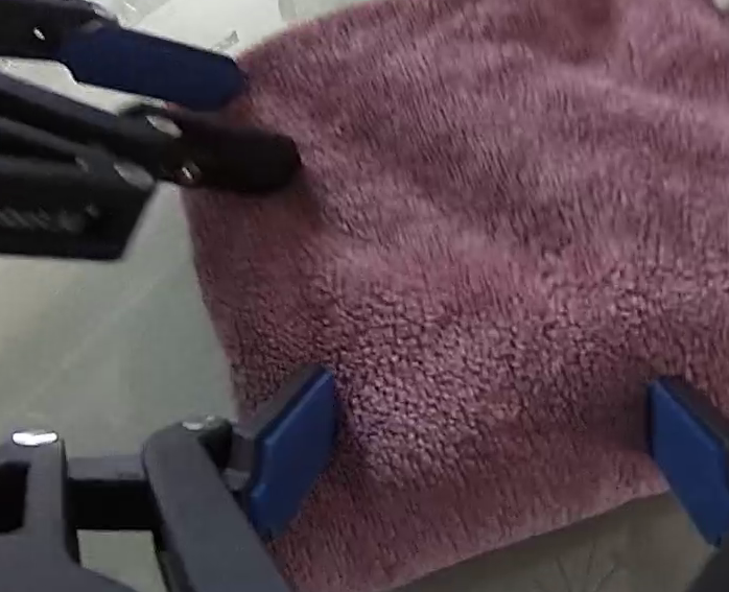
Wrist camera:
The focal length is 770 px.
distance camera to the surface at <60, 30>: 18.8cm
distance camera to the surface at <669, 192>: 16.8cm
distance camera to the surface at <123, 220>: 14.5cm
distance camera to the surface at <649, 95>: 18.7cm
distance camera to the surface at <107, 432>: 19.8cm
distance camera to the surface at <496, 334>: 15.9cm
